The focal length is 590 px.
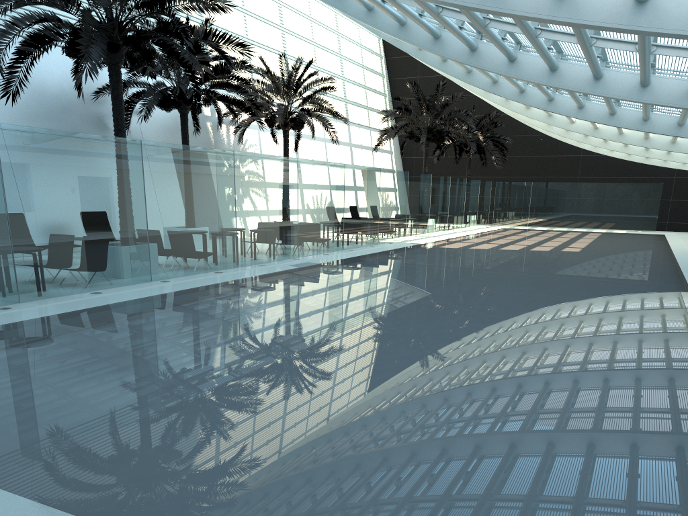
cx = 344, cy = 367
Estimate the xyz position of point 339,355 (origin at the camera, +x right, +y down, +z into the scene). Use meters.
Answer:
(-0.05, -0.14, 6.76)

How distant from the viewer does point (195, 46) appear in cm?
1050

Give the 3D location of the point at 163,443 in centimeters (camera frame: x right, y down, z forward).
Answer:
(-132, 56, 430)

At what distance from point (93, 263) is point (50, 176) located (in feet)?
5.16

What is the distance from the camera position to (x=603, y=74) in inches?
493

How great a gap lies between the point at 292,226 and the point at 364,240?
481 cm

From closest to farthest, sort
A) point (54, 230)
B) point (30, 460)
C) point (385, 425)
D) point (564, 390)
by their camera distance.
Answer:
point (30, 460) → point (385, 425) → point (564, 390) → point (54, 230)

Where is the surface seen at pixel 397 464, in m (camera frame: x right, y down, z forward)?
(0.37, 0.67, 4.04)

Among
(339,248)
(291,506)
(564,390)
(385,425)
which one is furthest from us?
(339,248)

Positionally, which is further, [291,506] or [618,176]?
[618,176]

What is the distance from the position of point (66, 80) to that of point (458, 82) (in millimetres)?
15896

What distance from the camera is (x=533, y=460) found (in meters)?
4.14

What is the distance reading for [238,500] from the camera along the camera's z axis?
3.52m

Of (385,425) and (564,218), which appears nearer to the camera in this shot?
(385,425)

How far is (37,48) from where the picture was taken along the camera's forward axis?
1136cm

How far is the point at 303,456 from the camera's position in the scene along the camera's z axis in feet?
13.6

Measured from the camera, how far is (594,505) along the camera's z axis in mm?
3545

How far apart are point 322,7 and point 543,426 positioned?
110ft

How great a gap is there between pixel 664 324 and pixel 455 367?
4.33 metres

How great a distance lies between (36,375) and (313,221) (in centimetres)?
1220

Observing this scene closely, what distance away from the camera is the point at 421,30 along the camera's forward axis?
1396 cm

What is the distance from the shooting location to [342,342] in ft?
24.1

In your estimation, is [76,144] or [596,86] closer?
[76,144]
